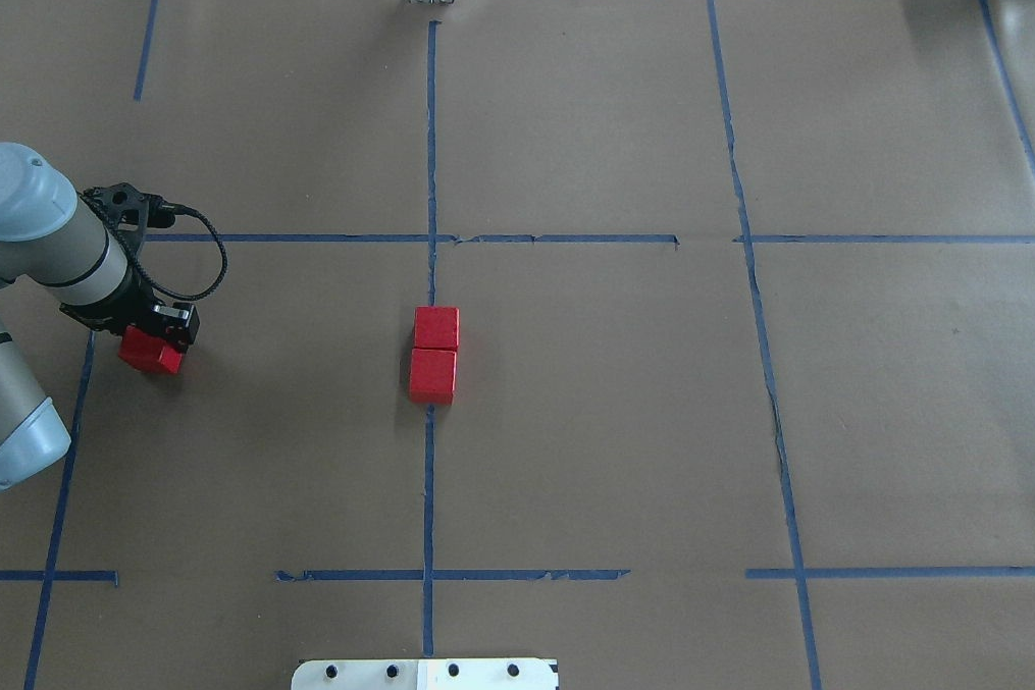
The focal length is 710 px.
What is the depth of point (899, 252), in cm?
89.5
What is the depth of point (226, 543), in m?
0.766
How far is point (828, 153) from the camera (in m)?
0.944
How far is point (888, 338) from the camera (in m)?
0.855
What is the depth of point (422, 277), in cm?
88.0
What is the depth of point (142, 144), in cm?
94.0
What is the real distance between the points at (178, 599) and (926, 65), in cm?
117.2
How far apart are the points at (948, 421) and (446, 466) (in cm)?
57.9
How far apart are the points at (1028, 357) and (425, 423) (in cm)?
72.3
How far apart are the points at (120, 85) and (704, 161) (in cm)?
79.4
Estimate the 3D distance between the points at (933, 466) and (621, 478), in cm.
35.1
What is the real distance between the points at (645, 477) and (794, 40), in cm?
67.6
